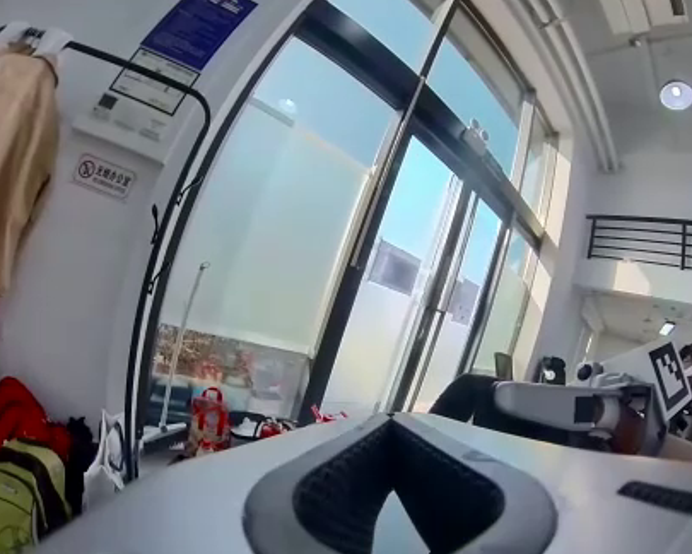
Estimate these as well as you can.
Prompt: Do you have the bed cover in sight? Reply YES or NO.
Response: NO

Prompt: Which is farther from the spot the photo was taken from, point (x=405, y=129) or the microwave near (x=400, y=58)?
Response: Not in frame

Prompt: Find the distance between point (x=610, y=259) and the camera. Answer in cm.
Response: 286

Prompt: Give the pixel coordinates of the black tube coat rack.
Response: (x=205, y=123)

Prompt: closer one? point (x=361, y=402) / point (x=207, y=255)
Response: point (x=207, y=255)

